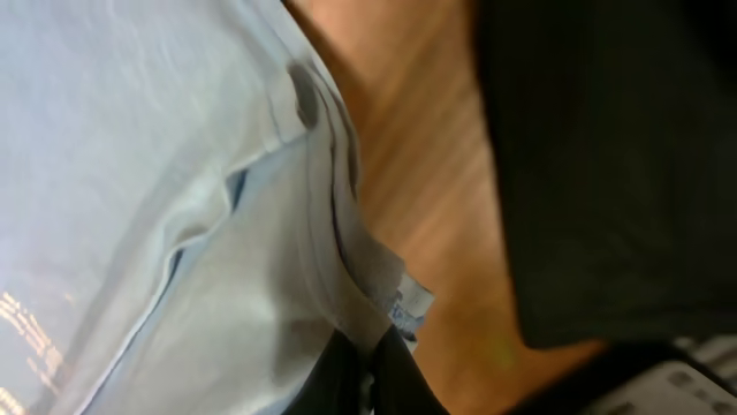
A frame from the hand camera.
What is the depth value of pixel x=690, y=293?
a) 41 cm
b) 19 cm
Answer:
b
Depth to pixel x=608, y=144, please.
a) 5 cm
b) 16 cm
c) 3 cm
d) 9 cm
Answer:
b
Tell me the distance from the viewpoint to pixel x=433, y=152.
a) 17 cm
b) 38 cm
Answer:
a
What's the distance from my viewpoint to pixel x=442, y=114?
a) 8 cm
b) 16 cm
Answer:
b
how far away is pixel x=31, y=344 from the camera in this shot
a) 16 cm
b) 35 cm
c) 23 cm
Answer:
c
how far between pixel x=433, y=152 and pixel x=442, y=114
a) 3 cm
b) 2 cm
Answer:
b
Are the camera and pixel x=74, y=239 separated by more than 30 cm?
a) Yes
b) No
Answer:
b
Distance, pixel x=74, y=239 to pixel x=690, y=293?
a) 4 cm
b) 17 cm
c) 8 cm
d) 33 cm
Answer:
d
